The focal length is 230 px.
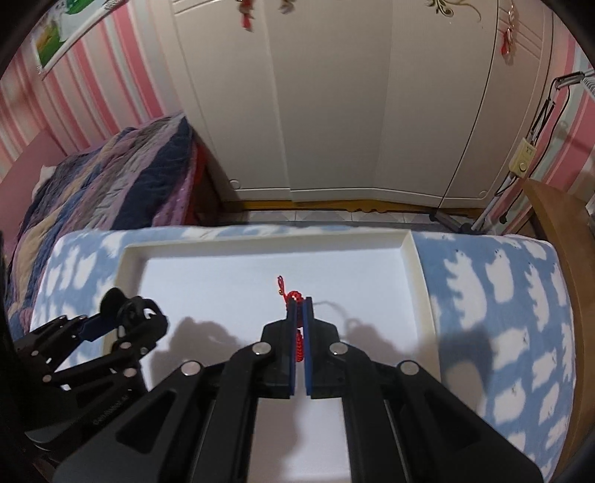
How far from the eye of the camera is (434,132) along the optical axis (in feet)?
2.39

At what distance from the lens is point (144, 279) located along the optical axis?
0.24 metres

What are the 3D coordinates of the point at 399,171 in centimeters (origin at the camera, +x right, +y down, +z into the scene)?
(45.9, -33.8, 93.5)

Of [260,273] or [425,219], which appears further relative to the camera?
[425,219]

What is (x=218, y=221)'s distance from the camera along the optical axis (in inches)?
47.31

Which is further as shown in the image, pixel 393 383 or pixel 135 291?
pixel 135 291

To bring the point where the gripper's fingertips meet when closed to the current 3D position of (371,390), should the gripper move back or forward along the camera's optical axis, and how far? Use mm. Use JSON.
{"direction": "back", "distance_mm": 71}

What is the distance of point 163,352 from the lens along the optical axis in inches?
7.64

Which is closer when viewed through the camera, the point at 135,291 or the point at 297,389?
the point at 297,389

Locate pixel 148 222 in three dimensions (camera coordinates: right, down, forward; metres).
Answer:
(-0.489, -0.075, 0.636)

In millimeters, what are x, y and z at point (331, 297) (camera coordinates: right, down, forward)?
(32, 50, 217)

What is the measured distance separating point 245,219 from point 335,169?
55.1cm

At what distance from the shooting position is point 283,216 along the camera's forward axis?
1215 millimetres

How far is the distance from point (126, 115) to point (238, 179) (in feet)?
4.24

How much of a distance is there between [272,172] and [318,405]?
3.243ft

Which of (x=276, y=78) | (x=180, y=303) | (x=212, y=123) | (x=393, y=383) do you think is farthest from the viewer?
(x=212, y=123)

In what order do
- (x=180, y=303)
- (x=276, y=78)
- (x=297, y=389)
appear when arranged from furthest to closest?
(x=276, y=78) → (x=180, y=303) → (x=297, y=389)

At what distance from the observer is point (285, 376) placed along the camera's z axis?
0.07 m

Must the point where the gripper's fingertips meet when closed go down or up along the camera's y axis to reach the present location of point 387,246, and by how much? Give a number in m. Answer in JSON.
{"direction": "up", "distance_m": 0.036}

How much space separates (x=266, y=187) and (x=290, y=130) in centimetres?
34.6

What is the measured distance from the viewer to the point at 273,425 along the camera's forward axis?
0.16 metres

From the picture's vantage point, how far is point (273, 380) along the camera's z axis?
0.07m

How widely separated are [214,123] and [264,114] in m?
0.22

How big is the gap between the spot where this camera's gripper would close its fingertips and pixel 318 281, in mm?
99

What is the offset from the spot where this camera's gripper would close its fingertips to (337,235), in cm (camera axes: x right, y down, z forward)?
(3.7, -4.6, 9.1)

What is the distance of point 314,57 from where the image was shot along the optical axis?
56.2 cm

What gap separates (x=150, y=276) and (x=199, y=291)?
7.9 centimetres
